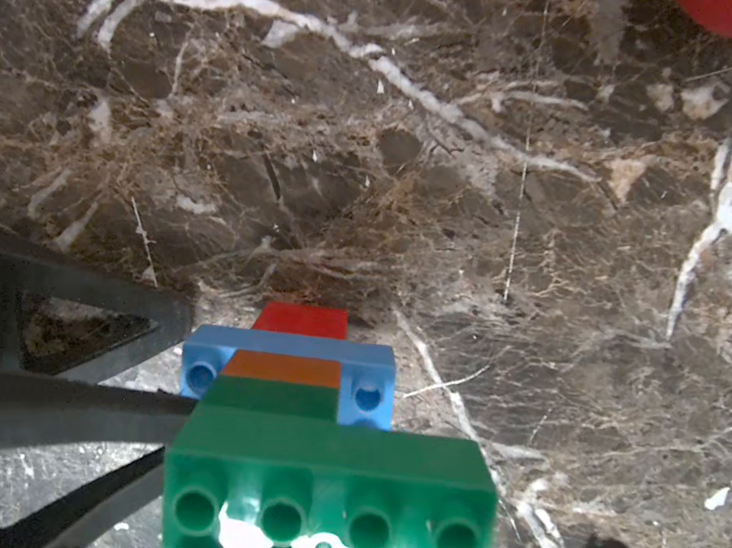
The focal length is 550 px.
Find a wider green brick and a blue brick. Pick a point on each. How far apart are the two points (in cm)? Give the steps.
Wider green brick: pixel (321, 523), depth: about 10.5 cm
Blue brick: pixel (365, 360), depth: about 16.7 cm
Difference across the image: about 2.2 cm
Depth difference = 16.7 - 10.5 = 6.2 cm
Distance = sqrt(difference across the image^2 + depth difference^2) = sqrt(2.2^2 + 6.2^2) = 6.6 cm
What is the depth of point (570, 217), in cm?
20.9
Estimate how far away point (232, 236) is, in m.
0.215
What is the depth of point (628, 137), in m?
0.204
